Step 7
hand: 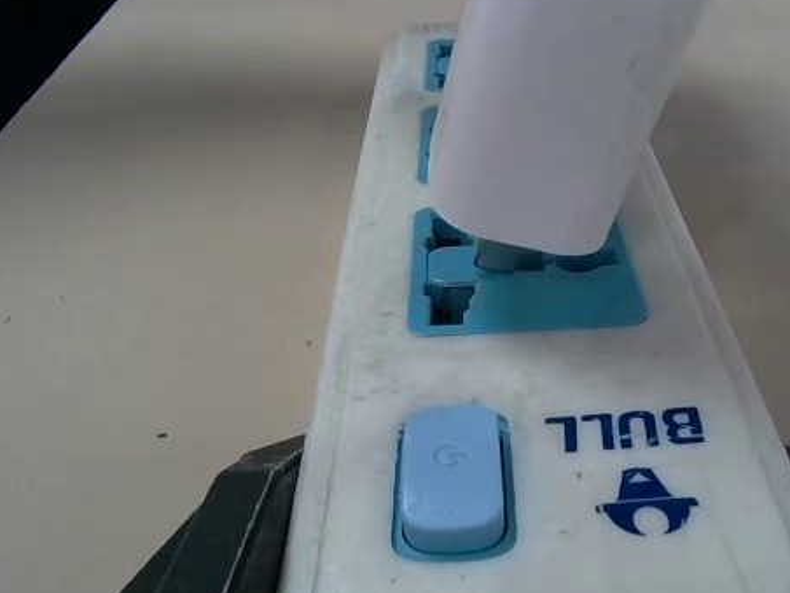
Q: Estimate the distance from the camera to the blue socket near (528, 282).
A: 0.093 metres.
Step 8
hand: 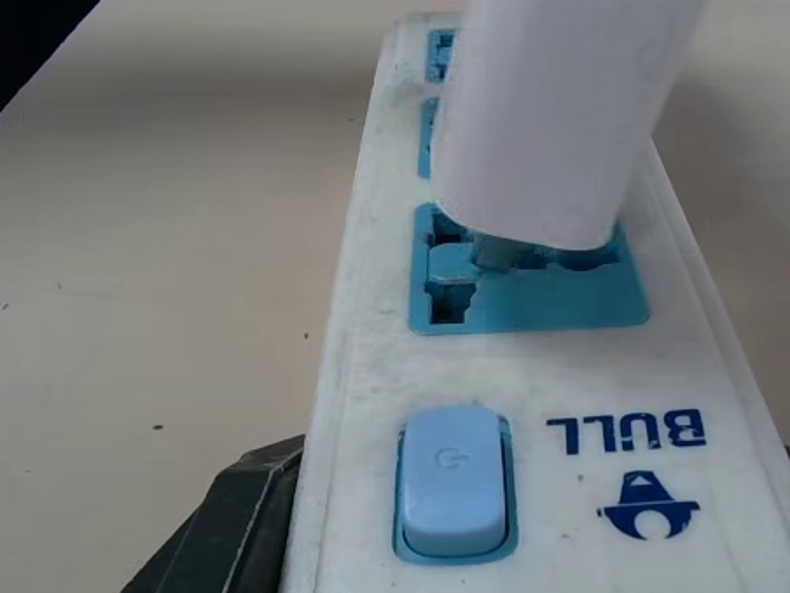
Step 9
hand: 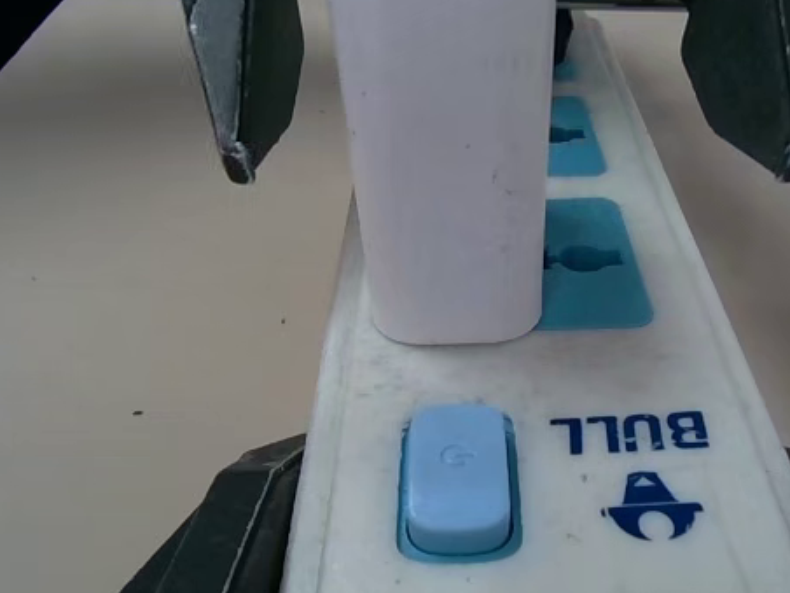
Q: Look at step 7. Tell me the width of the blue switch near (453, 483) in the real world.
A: 0.012 metres.
